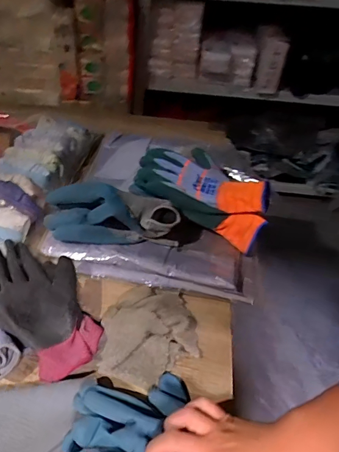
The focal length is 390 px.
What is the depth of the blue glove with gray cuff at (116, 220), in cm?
60.2
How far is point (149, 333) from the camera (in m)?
0.511
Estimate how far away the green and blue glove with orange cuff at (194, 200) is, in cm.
64.7
